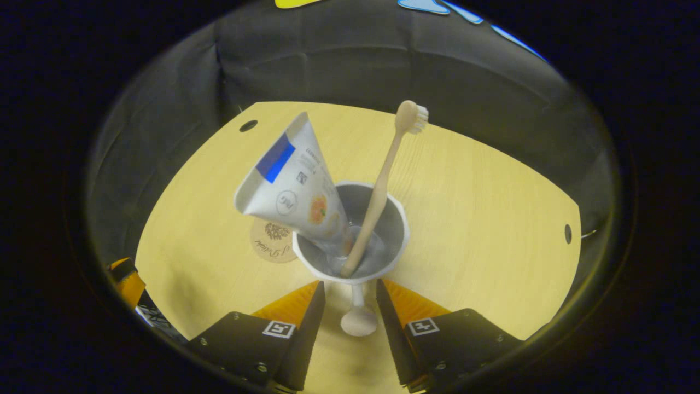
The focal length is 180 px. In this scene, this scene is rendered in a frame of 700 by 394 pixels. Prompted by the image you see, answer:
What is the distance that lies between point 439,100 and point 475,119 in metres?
0.093

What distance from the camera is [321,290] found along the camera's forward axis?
0.130 meters

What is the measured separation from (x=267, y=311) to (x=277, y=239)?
0.145 metres

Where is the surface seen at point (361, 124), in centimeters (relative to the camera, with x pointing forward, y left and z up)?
(33.6, -2.3, 18.3)

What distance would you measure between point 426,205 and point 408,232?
0.136 meters

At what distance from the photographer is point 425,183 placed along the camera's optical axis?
247mm

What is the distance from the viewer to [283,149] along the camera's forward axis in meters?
0.062

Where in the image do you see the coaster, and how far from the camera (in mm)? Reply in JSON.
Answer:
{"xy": [270, 240], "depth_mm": 217}

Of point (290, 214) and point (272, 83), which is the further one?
point (272, 83)

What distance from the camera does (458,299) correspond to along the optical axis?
0.500 feet

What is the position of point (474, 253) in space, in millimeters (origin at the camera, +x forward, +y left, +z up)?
(181, -163, -78)

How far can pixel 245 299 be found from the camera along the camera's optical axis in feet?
0.566

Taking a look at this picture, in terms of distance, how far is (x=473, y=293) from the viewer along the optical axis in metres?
0.152

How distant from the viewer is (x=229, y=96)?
1.545ft

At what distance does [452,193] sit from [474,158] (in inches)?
4.70

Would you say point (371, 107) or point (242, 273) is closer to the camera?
point (242, 273)

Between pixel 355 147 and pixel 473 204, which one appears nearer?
pixel 473 204

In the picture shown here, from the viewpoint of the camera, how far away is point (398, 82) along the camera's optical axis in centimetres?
29.6
